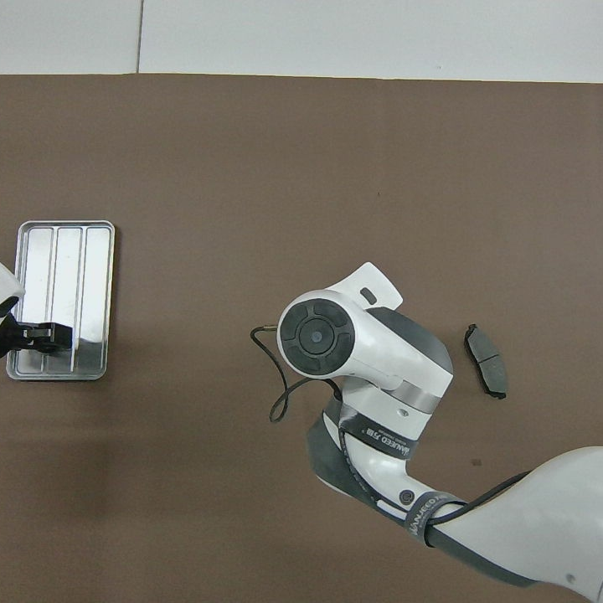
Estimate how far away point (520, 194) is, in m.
0.90
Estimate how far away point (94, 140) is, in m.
0.92
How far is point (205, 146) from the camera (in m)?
0.91
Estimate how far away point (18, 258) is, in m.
0.88
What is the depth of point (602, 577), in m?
0.40
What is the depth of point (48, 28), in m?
0.94
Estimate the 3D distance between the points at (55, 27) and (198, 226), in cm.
41.8
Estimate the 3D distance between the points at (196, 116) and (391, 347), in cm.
59.6
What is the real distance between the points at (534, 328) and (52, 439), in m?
0.74
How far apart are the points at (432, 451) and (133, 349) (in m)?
0.47
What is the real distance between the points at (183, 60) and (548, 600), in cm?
100.1
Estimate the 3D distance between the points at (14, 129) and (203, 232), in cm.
35.7
